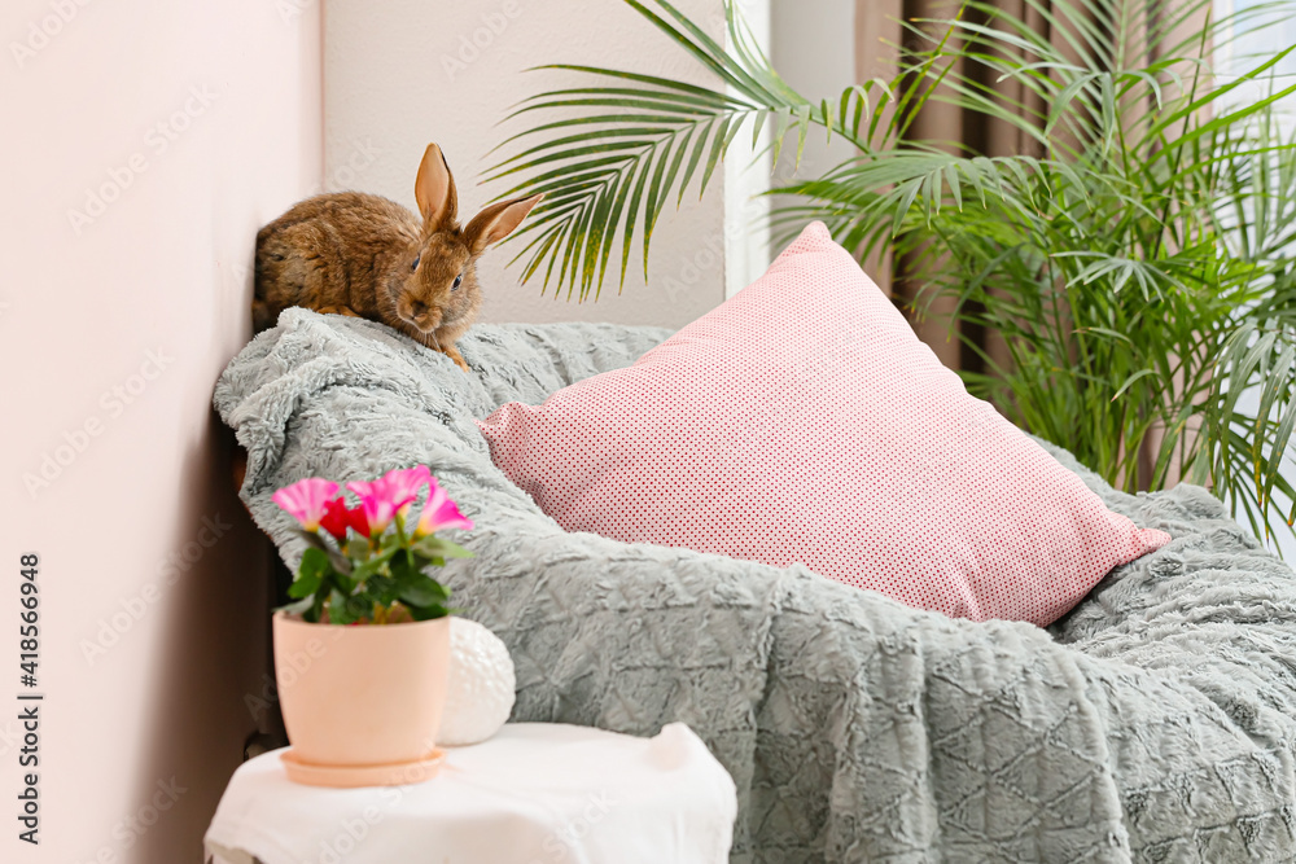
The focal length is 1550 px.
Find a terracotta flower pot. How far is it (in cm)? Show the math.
Position in the image: (362, 691)
Edges: (279, 688), (445, 692)
Span in pixels = √((445 - 279)² + (692 - 688)²) = 166 px
Real span ≈ 10.7 cm
Distance from the camera = focal length × real span / span in pixels = 1550 × 10.7 / 166 = 99.9 cm
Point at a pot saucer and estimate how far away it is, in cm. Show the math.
Position in the image: (363, 772)
Edges: (284, 770), (439, 770)
Span in pixels = 439 - 284 = 155 px
Real span ≈ 10.1 cm
Distance from the camera = focal length × real span / span in pixels = 1550 × 10.1 / 155 = 101.0 cm
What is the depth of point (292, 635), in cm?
99.4
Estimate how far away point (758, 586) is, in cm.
120.5
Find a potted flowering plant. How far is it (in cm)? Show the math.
Position in the image: (367, 628)
Edges: (354, 784), (382, 476)
Span in pixels = √((382 - 354)² + (784 - 476)²) = 309 px
Real span ≈ 20.1 cm
Distance from the camera = focal length × real span / span in pixels = 1550 × 20.1 / 309 = 100.8 cm
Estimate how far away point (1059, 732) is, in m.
1.184
